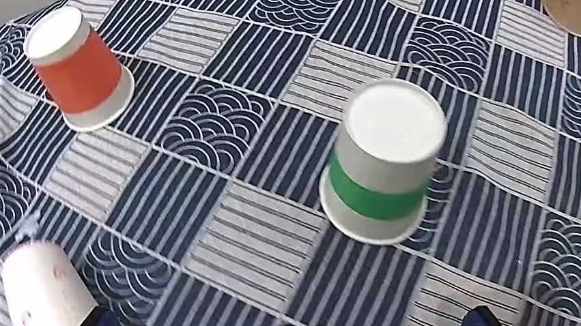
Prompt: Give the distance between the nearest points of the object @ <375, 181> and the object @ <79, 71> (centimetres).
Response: 17.8

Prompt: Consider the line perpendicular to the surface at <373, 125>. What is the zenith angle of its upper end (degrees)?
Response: 1

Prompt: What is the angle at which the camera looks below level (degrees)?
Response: 63

